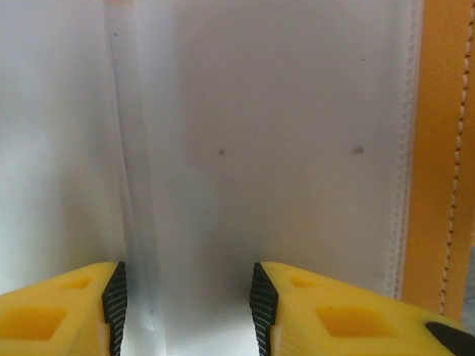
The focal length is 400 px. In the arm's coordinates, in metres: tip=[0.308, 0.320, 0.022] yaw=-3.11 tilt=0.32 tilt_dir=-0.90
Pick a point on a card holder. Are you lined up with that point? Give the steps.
Card holder: at (451, 92)
Where the gripper would land: (191, 279)
Error right in the image ≈ 0.049 m
Error up in the image ≈ 0.045 m
Image right, in the arm's axes = (cos(yaw), sin(yaw)) = (cos(-3.11), sin(-3.11)) = (-1.000, -0.032)
Image up, in the arm's axes = (-sin(yaw), cos(yaw)) = (0.032, -1.000)
Move = error right * image right + error up * image up = 0.049 * (-1.000, -0.032) + 0.045 * (0.032, -1.000) = (-0.048, -0.047) m
Goal = tip + move = (0.308, 0.320) + (-0.048, -0.047) = (0.260, 0.273) m
Distance to move = sqrt((-0.048)^2 + (-0.047)^2) = 0.067 m
Lined up (within 0.02 m)? 0.067 >= 0.02, so no
